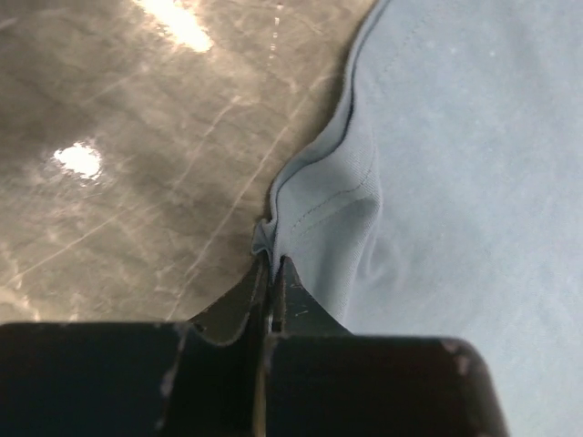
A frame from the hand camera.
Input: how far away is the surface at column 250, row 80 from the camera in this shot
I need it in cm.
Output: 12.5 cm
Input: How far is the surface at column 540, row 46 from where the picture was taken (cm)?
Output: 16.0 cm
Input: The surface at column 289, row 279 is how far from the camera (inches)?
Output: 4.4 in
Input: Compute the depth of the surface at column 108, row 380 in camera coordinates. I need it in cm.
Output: 3.0 cm
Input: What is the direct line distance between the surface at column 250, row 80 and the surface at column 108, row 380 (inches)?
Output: 4.5 in
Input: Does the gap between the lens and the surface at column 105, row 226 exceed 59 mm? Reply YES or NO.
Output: YES
